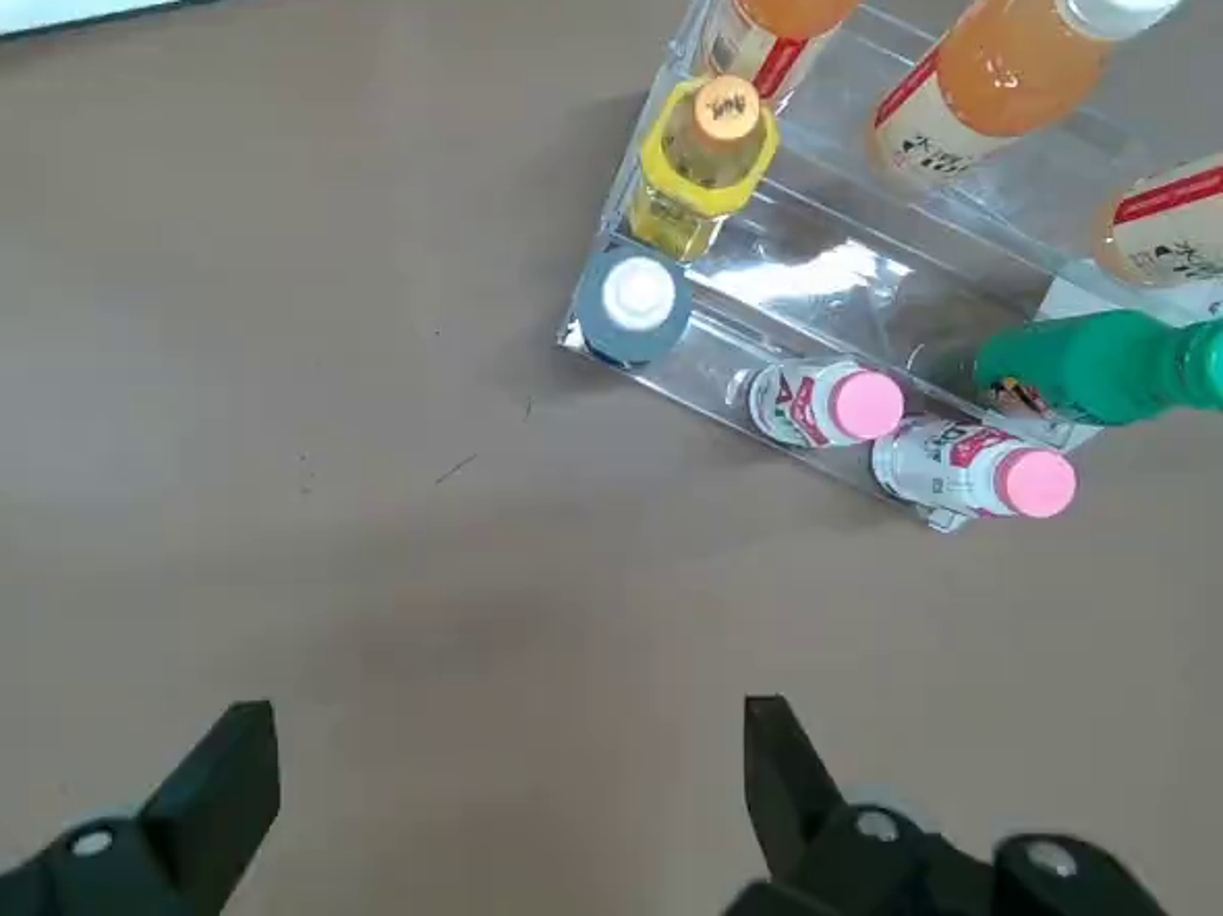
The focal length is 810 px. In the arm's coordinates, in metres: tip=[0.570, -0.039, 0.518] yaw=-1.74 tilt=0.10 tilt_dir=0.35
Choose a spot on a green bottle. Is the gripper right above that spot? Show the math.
Green bottle: at (1110, 367)
Going straight down, the gripper lands at: (586, 472)
Gap right in the picture: about 0.283 m
Gap up in the picture: about 0.075 m
Picture right, in the arm's axes = (cos(yaw), sin(yaw)) = (cos(-1.74), sin(-1.74)) = (-0.168, -0.986)
Picture up, in the arm's axes = (-sin(yaw), cos(yaw)) = (0.986, -0.168)
Move = gap right * picture right + gap up * picture up = 0.283 * (-0.168, -0.986) + 0.075 * (0.986, -0.168) = (0.026, -0.292) m
Target = tip + move = (0.570, -0.039) + (0.026, -0.292) = (0.596, -0.331) m
Length of the move = sqrt(0.026^2 + (-0.292)^2) = 0.293 m
Lined up (within 0.02 m)? 0.293 >= 0.02, so no
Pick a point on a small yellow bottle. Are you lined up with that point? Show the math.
Small yellow bottle: at (709, 148)
Going straight down, the gripper lands at: (586, 472)
Gap right in the picture: about 0.063 m
Gap up in the picture: about 0.171 m
Picture right, in the arm's axes = (cos(yaw), sin(yaw)) = (cos(-1.74), sin(-1.74)) = (-0.168, -0.986)
Picture up, in the arm's axes = (-sin(yaw), cos(yaw)) = (0.986, -0.168)
Move = gap right * picture right + gap up * picture up = 0.063 * (-0.168, -0.986) + 0.171 * (0.986, -0.168) = (0.158, -0.091) m
Target = tip + move = (0.570, -0.039) + (0.158, -0.091) = (0.728, -0.130) m
Length of the move = sqrt(0.158^2 + (-0.091)^2) = 0.182 m
Lined up (within 0.02 m)? 0.182 >= 0.02, so no
